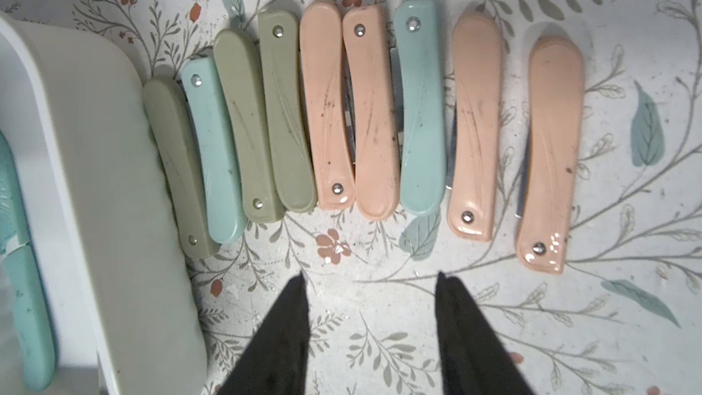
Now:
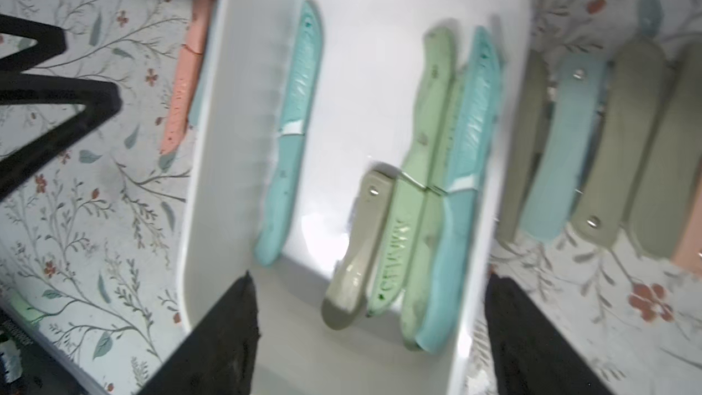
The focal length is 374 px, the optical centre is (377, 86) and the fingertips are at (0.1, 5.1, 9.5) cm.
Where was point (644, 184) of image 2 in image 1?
[273, 153]
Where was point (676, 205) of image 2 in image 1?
[301, 158]
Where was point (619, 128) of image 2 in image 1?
[238, 114]
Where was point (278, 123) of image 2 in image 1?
out of view
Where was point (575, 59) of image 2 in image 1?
[190, 69]
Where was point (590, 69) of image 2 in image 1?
[202, 72]
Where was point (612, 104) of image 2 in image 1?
[226, 96]
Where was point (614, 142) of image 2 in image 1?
[240, 127]
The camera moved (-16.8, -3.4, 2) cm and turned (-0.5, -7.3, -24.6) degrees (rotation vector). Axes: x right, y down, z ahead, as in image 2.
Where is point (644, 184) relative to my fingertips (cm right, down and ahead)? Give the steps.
In image 1: (273, 153)
Lens distortion: small
With the camera's turn undone = (273, 153) rotated by (0.5, 7.3, 24.6) degrees = (305, 110)
Shift in x = 305 - 644 = -339 px
Pixels from centre = 305 - 377 = -72 px
Depth = (focal length * move right - pixels from centre * move ahead) / shift = (374 * (-16.8) - (-72) * 2) / (-339) = (-6283.2 - (-144)) / (-339) = -6139.2 / (-339) = 18.1 cm
Right of the camera ~ 13.0 cm
Down from the camera ~ 4.5 cm
Offset = (right, down, depth) - fingertips = (13.0, 4.5, 18.1) - (0.1, 5.1, 9.5) = (12.9, -0.6, 8.6) cm
Between the fingers? no
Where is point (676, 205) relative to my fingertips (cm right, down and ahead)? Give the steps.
In image 1: (301, 158)
Lens distortion: small
With the camera's turn undone = (301, 158) rotated by (0.5, 7.3, 24.6) degrees = (327, 126)
Shift in x = 327 - 676 = -349 px
Pixels from centre = 327 - 377 = -50 px
Depth = (focal length * move right - pixels from centre * move ahead) / shift = (374 * (-16.8) - (-50) * 2) / (-349) = (-6283.2 - (-100)) / (-349) = -6183.2 / (-349) = 17.7 cm
Right of the camera ~ 14.2 cm
Down from the camera ~ 5.3 cm
Offset = (right, down, depth) - fingertips = (14.2, 5.3, 17.7) - (0.1, 5.1, 9.5) = (14.1, 0.2, 8.2) cm
Between the fingers? no
